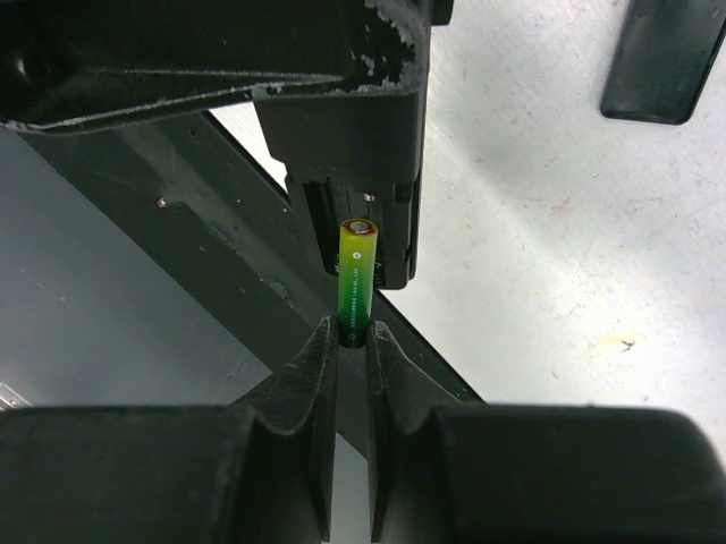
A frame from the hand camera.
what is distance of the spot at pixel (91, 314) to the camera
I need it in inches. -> 16.5 in.
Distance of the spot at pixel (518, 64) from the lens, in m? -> 0.214 m.
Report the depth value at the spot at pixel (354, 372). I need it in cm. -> 35.5 cm.
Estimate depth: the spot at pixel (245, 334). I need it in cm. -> 37.0 cm.
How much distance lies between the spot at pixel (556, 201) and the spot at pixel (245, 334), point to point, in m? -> 0.256 m.
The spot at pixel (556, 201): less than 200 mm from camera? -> Nope.
